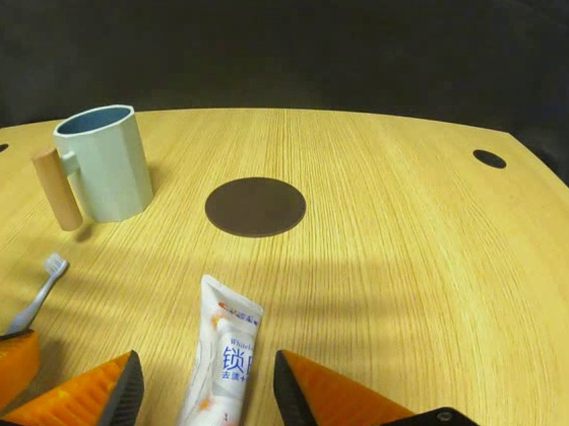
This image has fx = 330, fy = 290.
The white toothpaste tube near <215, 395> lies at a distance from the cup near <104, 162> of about 21 cm.
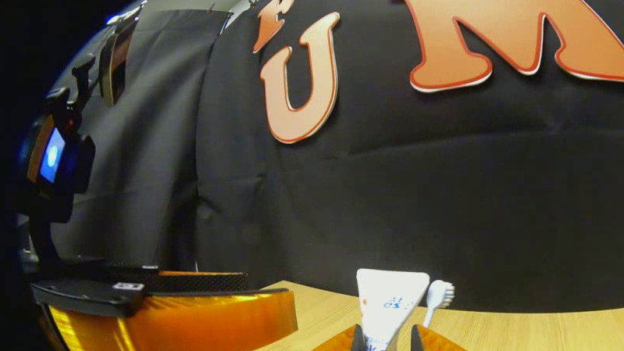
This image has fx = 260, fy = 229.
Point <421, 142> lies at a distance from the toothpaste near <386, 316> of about 28 cm.
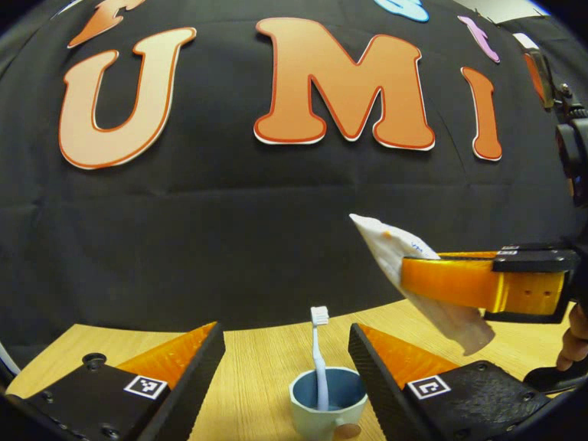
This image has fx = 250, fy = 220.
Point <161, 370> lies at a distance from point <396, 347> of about 11 cm.
